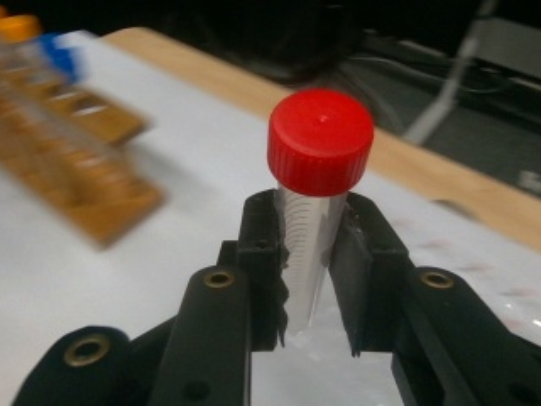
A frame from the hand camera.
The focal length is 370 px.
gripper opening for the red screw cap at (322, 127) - 1.6 cm
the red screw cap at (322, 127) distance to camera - 5.9 cm
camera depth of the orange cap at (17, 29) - 25.3 cm
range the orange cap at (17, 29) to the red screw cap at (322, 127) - 28.8 cm
